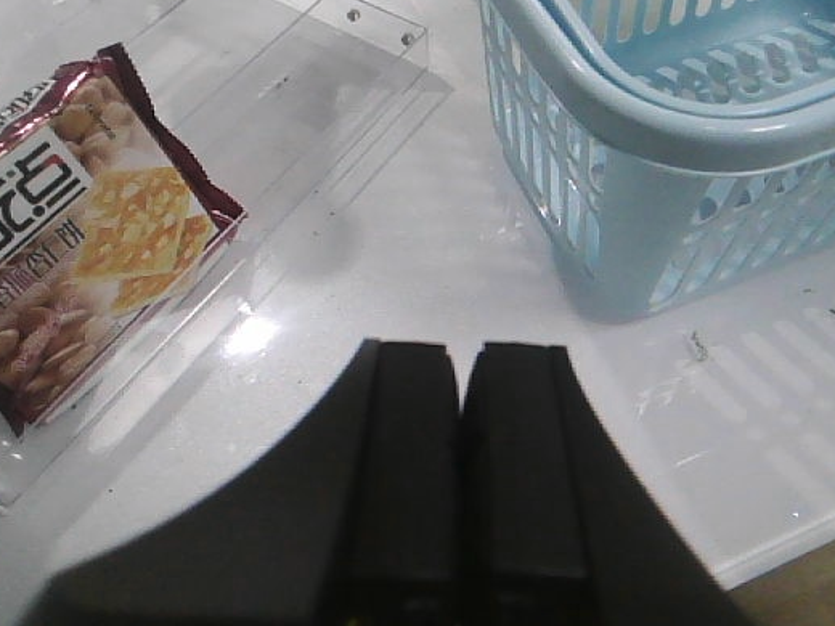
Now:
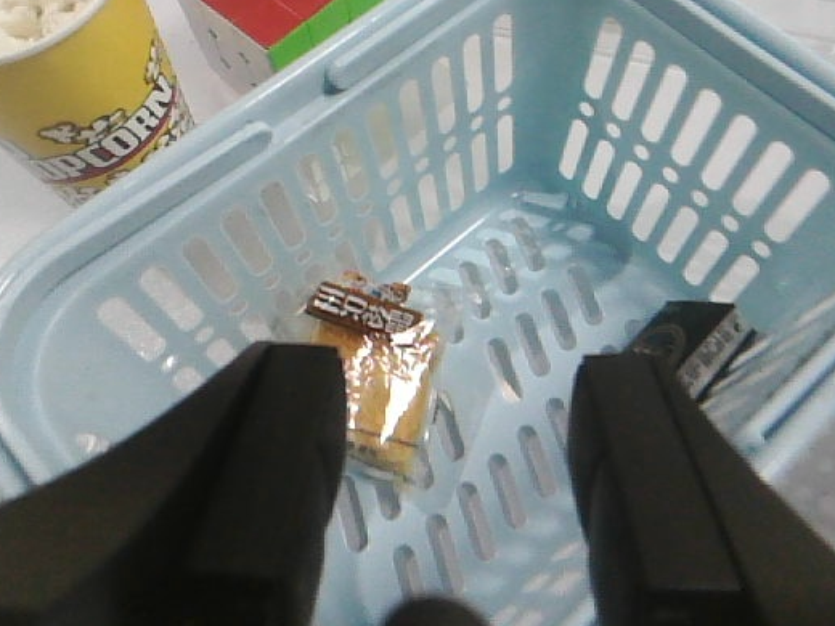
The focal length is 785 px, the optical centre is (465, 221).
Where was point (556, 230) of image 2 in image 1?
[834, 49]
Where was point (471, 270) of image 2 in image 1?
[747, 59]
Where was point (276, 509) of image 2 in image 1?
on the gripper
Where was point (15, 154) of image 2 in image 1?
out of view
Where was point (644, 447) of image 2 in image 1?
on the gripper
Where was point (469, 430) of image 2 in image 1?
hidden
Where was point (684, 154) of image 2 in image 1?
out of view
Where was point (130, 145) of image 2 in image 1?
out of view
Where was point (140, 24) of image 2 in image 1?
out of view
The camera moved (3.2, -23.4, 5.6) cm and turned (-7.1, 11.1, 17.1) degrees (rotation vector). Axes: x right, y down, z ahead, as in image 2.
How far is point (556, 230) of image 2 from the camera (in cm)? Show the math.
In image 1: (834, 49)
Lens distortion: small
Corrected for the turn = (834, 49) rotated by (7.1, -11.1, -17.1) degrees = (597, -119)
Disparity in y = -119 - 230 = -349 px
Pixels from centre = -119 - 221 = -340 px
Depth = (focal length · move down - pixels from centre · move ahead) / disparity = (785 · (-23.4) - (-340) · 5.6) / (-349) = (-18369 - (-1904)) / (-349) = -16465 / (-349) = 47.2 cm
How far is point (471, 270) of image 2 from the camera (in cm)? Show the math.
In image 1: (747, 59)
Lens distortion: small
Corrected for the turn = (747, 59) rotated by (7.1, -11.1, -17.1) degrees = (521, -89)
Disparity in y = -89 - 270 = -359 px
Pixels from centre = -89 - 221 = -310 px
Depth = (focal length · move down - pixels from centre · move ahead) / disparity = (785 · (-23.4) - (-310) · 5.6) / (-359) = (-18369 - (-1736)) / (-359) = -16633 / (-359) = 46.3 cm
